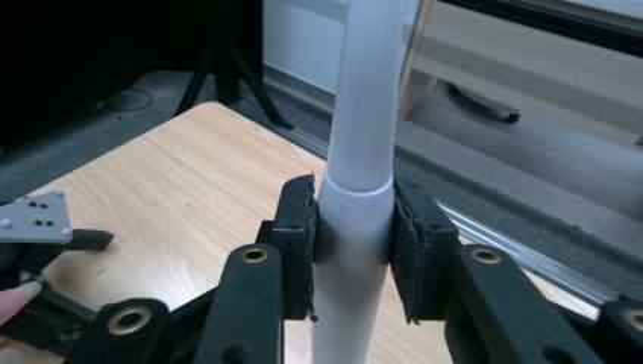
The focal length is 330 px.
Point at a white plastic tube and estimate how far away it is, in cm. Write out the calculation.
Pixel: (355, 193)
Opposite edges: (323, 179), (391, 184)
Size in pixels = sqrt((391 - 323)**2 + (184 - 179)**2) = 68 px
Physical size ~ 1.8 cm
Distance from the camera = focal length * physical size / size in pixels = 330 * 1.8 / 68 = 8.7 cm
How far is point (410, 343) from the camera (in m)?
0.325
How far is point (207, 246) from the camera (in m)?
0.383
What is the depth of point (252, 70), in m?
1.565
